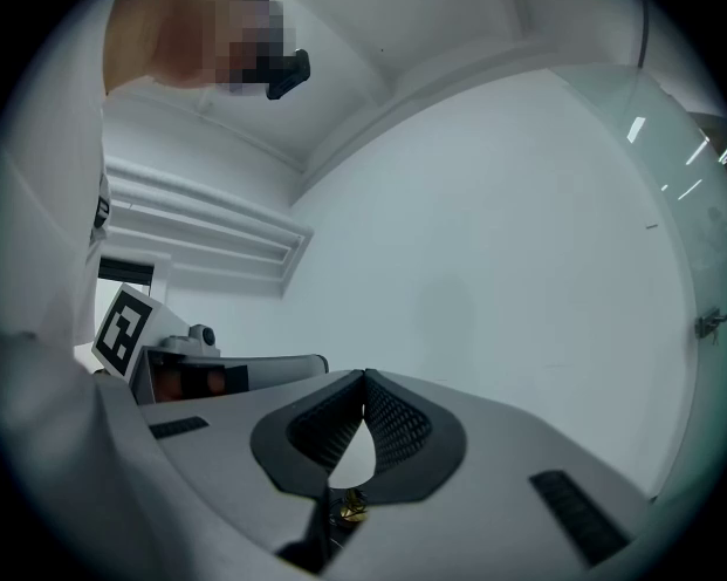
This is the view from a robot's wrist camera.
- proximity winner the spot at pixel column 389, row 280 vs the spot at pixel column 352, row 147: the spot at pixel column 389, row 280
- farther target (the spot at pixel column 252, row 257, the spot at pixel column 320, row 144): the spot at pixel column 320, row 144
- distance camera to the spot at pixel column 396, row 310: 82.3 cm
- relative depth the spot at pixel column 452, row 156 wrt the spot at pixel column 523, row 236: 17.3 cm
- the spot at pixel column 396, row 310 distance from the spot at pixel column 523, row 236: 62.1 cm
